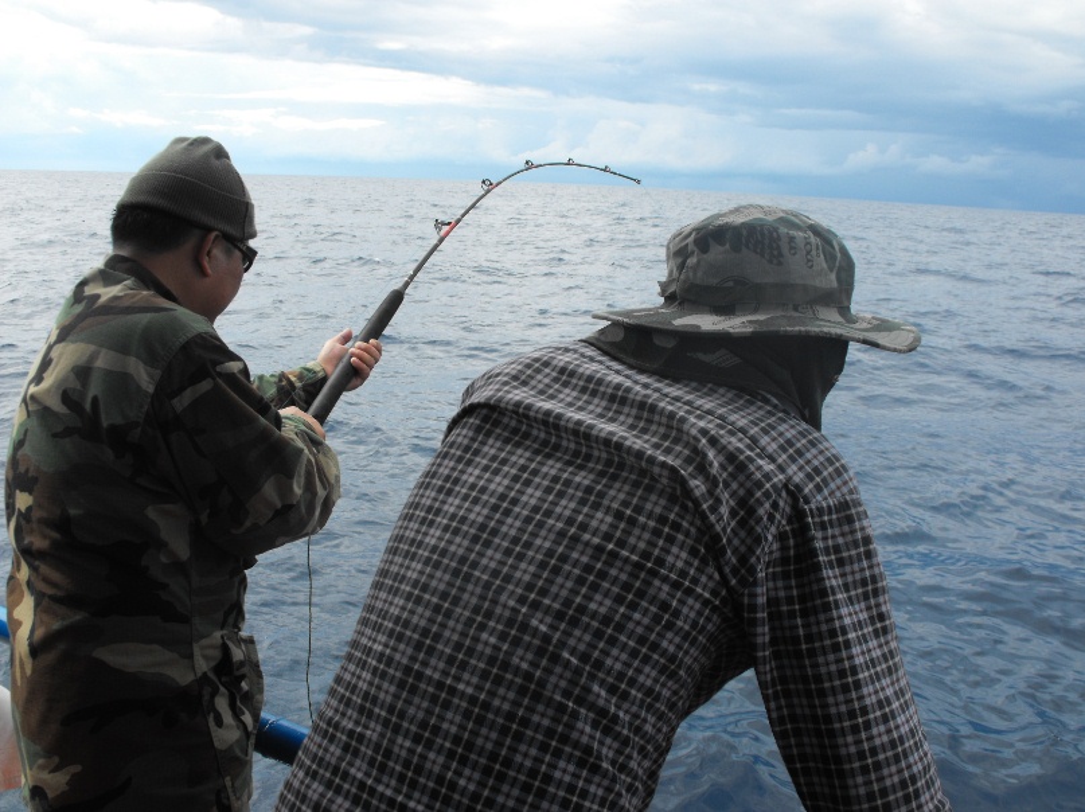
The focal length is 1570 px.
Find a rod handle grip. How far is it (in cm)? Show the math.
Position in the image: (344, 362)
Opposite edges: (315, 417), (401, 285)
Span in pixels = √((401 − 315)² + (417 − 285)²) = 158 px
Real span ≈ 33.6 cm
Depth = focal length × real span / span in pixels = 1570 × 33.6 / 158 = 333.9 cm
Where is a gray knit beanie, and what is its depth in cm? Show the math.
Position in the image: (195, 187)
Opposite edges: (143, 167), (254, 213)
Span in pixels = √((254 − 143)² + (213 − 167)²) = 120 px
Real span ≈ 21.2 cm
Depth = focal length × real span / span in pixels = 1570 × 21.2 / 120 = 277.4 cm
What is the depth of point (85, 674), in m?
2.564
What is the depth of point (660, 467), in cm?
221.6
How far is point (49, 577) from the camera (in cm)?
255.0
